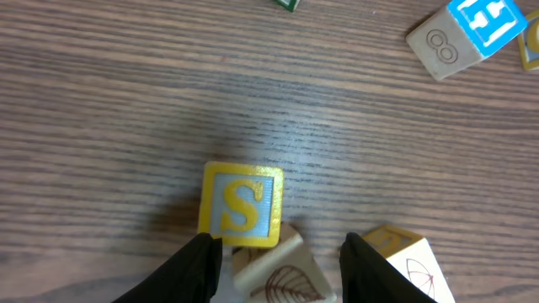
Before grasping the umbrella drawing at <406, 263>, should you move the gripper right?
yes
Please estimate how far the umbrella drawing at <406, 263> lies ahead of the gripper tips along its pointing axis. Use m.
about 0.007 meters
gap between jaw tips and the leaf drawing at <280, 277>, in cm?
about 1.4 centimeters
